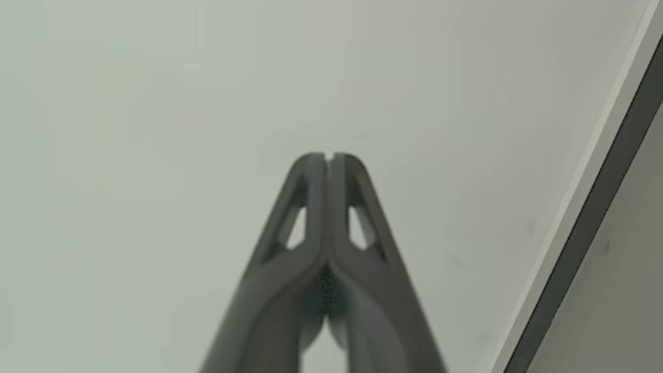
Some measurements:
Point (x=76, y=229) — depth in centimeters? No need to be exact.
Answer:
The depth of point (x=76, y=229) is 78 cm.
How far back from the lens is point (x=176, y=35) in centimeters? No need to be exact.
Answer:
Measured from the camera, point (x=176, y=35) is 62 cm away.
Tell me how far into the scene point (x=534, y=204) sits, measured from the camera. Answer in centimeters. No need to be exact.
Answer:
Looking through the camera, point (x=534, y=204) is about 78 cm away.
